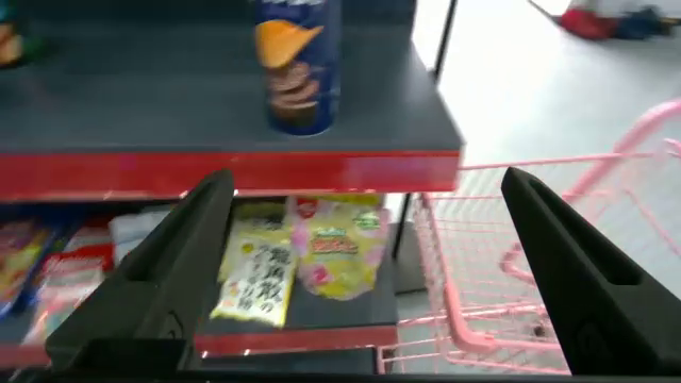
(1) distance from camera to pixel x=468, y=339? Give it in m. Round it. Format: JSON
Solution: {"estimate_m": 0.4}
(2) distance from camera to pixel x=341, y=199? Give it in m. Round it. Format: JSON
Solution: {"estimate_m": 0.6}
(3) distance from camera to pixel x=411, y=283? Give it in m. Round it. Format: JSON
Solution: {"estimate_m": 1.2}
(4) distance from camera to pixel x=590, y=59? Give it in m. Round it. Format: JSON
Solution: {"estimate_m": 2.6}
(5) distance from camera to pixel x=557, y=137? Give it in m. Round it. Format: JSON
Solution: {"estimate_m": 1.9}
(6) distance from camera to pixel x=497, y=76? Give it in m. Round it. Format: JSON
Solution: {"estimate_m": 2.3}
